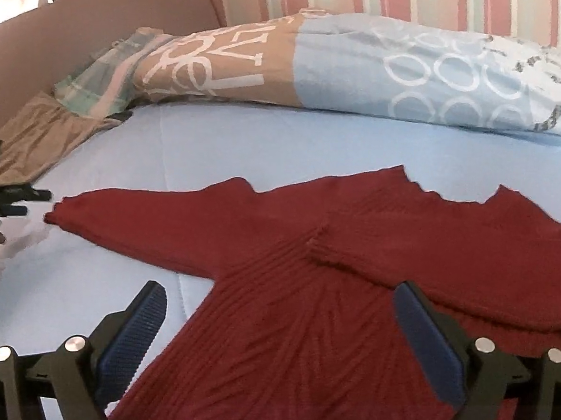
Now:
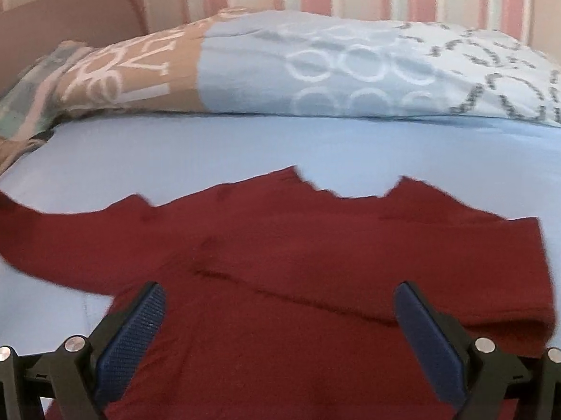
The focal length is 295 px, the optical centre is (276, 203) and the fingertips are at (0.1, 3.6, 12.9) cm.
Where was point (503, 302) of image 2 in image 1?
out of view
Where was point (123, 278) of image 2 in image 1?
[226, 261]
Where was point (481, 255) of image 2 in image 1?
out of view
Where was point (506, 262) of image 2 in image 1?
out of view
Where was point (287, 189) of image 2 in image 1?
[396, 187]
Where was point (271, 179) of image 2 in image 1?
[380, 175]
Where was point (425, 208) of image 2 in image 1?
[517, 217]
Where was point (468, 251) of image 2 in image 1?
[555, 261]
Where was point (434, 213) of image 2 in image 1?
[524, 223]
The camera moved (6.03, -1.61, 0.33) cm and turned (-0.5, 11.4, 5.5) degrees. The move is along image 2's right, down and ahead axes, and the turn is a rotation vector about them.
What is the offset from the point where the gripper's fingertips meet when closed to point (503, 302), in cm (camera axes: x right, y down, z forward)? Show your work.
In image 1: out of view, so can't triangulate
Estimated depth ≈ 19.4 cm
Right of the camera ≈ 20.2 cm
Down from the camera ≈ 8.9 cm
From the fingertips = (right, down, depth) - fingertips = (20.2, 8.9, 19.4) - (0.1, 3.6, 12.9) = (20.1, 5.3, 6.5) cm
Between the fingers? no
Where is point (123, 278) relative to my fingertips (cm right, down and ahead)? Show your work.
In image 1: (226, 261)
Lens distortion: too large to triangulate
Estimated depth ≈ 27.4 cm
Right of the camera ≈ -16.2 cm
Down from the camera ≈ 7.9 cm
From the fingertips = (right, down, depth) - fingertips = (-16.2, 7.9, 27.4) - (0.1, 3.6, 12.9) = (-16.3, 4.3, 14.5) cm
Between the fingers? no
